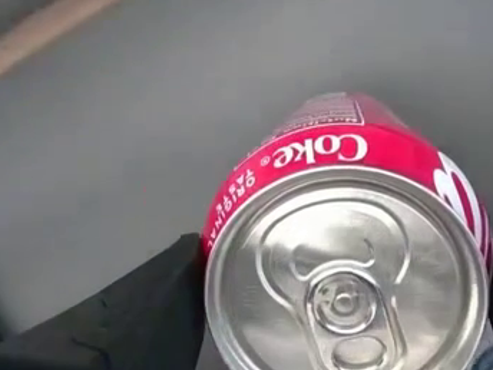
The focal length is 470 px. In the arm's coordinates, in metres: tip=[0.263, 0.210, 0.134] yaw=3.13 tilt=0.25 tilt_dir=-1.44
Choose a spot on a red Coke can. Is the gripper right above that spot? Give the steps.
Red Coke can: pixel (341, 293)
Going straight down, the gripper lands at: (353, 261)
Error right in the image ≈ -0.003 m
Error up in the image ≈ -0.001 m
Image right, in the arm's axes = (cos(yaw), sin(yaw)) = (cos(3.13), sin(3.13)) = (-1.000, 0.012)
Image up, in the arm's axes = (-sin(yaw), cos(yaw)) = (-0.012, -1.000)
Move = error right × image right + error up × image up = -0.003 × (-1.000, 0.012) + (-0.001) × (-0.012, -1.000) = (0.003, 0.001) m
Goal = tip + move = (0.263, 0.210) + (0.003, 0.001) = (0.266, 0.211) m
Distance to move = √(0.003² + 0.001²) = 0.003 m
Lined up (within 0.02 m)? 0.003 < 0.02, so yes
